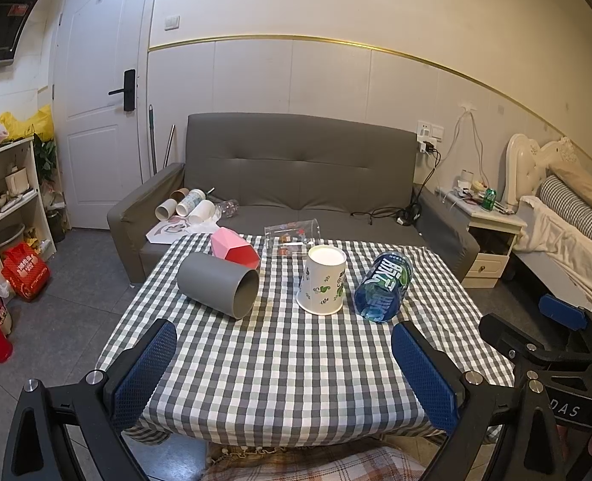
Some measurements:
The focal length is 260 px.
checked tablecloth pixel	<293, 364>
further back: the white paper cup at <323, 281> or the point at <370, 115>	point at <370, 115>
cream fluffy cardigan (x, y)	Cream fluffy cardigan not visible.
grey cup pixel	<218, 278>
pixel of the grey sofa	<302, 178>
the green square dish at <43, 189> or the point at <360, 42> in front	Green square dish not found.
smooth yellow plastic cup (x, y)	No smooth yellow plastic cup in view.
